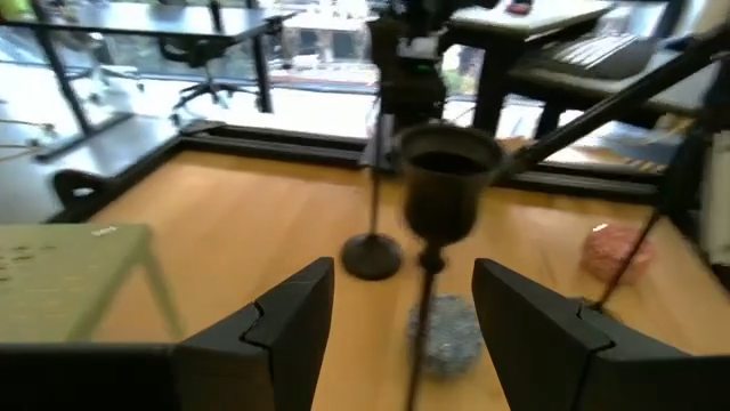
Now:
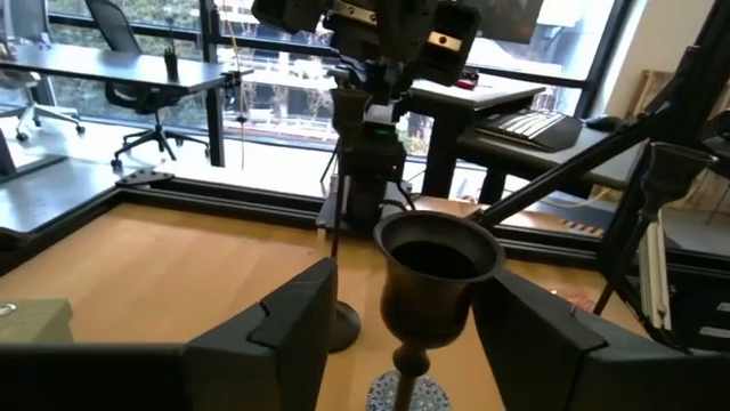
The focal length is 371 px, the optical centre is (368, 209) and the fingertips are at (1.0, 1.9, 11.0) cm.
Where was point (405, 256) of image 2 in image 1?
[422, 165]
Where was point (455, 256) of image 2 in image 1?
[468, 163]
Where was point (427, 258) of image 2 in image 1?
[443, 164]
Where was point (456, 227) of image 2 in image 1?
[467, 138]
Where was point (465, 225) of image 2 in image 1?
[473, 135]
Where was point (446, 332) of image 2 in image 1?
[458, 230]
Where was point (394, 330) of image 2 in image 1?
[417, 231]
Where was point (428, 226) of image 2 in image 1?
[444, 139]
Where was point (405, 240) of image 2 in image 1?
[424, 150]
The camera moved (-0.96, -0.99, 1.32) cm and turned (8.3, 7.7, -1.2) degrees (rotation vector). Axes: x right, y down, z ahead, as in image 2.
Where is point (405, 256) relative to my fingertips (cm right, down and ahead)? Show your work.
Same point in image 1: (422, 165)
Lens distortion: small
Without the rotation = (422, 165) rotated by (-8.3, -7.7, 1.2) degrees = (372, 220)
Parallax in y = 220 − 256 = -36 px
Pixels from centre = 220 − 209 = 11 px
Depth = (focal length × move down − pixels from centre × move ahead) / parallax = (371 × (-0.99) − 11 × 1.32) / (-36) = (-367.29 − 14.52) / (-36) = -381.81 / (-36) = 10.6 cm
Right of the camera = (x − centre x) × depth / focal length = (405 − 368) × 10.6 / 371 = 1.1 cm
Down from the camera = (y − centre y) × depth / focal length = (256 − 209) × 10.6 / 371 = 1.3 cm
From the fingertips = (right, down, depth) − fingertips = (1.1, 1.3, 10.6) − (1.0, 1.9, 11.0) = (0.1, -0.6, -0.4) cm
Would the fingertips close on that exact spot? yes
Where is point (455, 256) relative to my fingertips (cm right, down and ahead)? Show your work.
Same point in image 1: (468, 163)
Lens distortion: small
Without the rotation = (468, 163) rotated by (-8.3, -7.7, 1.2) degrees = (416, 219)
Parallax in x = 416 − 455 = -39 px
Pixels from centre = 416 − 368 = 48 px
Depth = (focal length × move right − pixels from centre × move ahead) / parallax = (371 × (-0.96) − 48 × 1.32) / (-39) = (-356.16 − 63.36) / (-39) = -419.52 / (-39) = 10.8 cm
Right of the camera = (x − centre x) × depth / focal length = (455 − 368) × 10.8 / 371 = 2.5 cm
Down from the camera = (y − centre y) × depth / focal length = (256 − 209) × 10.8 / 371 = 1.4 cm
From the fingertips = (right, down, depth) − fingertips = (2.5, 1.4, 10.8) − (1.0, 1.9, 11.0) = (1.5, -0.5, -0.2) cm
Would the fingertips close on that exact spot? yes
